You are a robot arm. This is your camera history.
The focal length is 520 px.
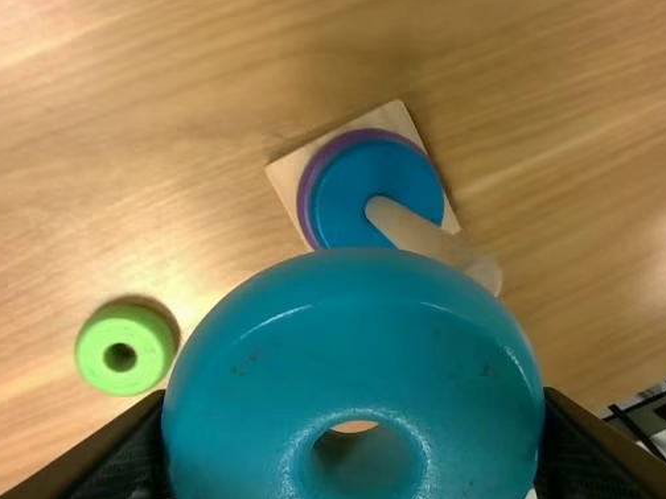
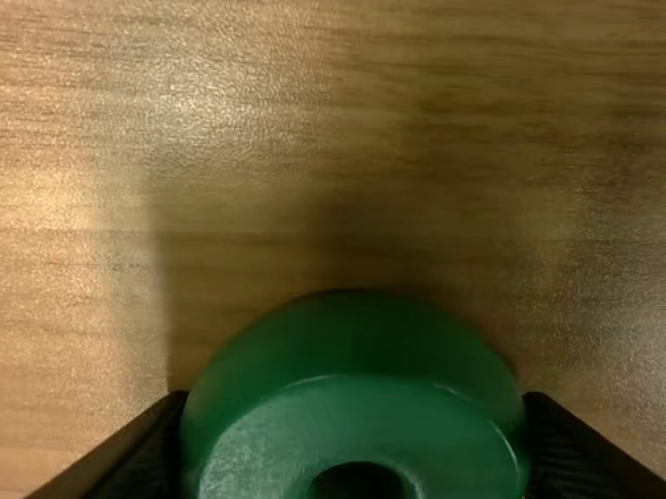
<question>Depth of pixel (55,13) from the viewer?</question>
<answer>2.6 in</answer>
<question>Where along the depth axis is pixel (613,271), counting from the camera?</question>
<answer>3.3 in</answer>
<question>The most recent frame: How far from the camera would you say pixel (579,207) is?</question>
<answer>3.1 in</answer>
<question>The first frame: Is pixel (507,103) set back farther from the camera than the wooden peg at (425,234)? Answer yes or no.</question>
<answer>yes</answer>
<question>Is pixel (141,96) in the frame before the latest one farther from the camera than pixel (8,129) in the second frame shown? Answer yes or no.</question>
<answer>yes</answer>
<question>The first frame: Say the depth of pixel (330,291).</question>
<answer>2.8 in</answer>
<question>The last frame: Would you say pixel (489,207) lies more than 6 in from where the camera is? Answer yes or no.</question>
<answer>no</answer>
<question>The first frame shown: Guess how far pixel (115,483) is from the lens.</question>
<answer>2.4 in</answer>
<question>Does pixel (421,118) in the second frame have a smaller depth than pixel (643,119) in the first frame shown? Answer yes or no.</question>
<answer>yes</answer>
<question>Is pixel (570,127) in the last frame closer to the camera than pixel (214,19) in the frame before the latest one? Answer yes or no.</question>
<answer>yes</answer>
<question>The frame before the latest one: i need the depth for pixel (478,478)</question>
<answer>3.1 in</answer>
